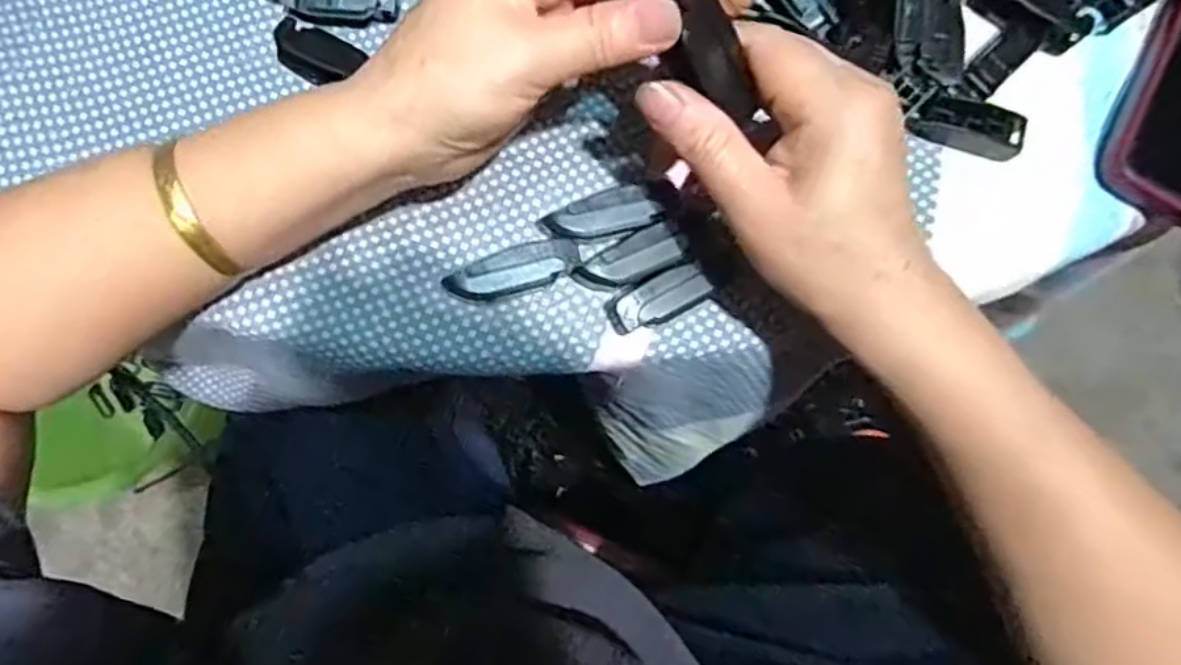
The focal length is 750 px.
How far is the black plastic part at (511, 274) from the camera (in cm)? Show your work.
Endpoints: (446, 290), (579, 251)
True span ≈ 5.6 cm
Span in the image = √((579 − 446)² + (290 − 251)²) = 139 px
Distance = focal length × true span ÷ span in the image = 750 × 5.6 ÷ 139 = 30.2 cm
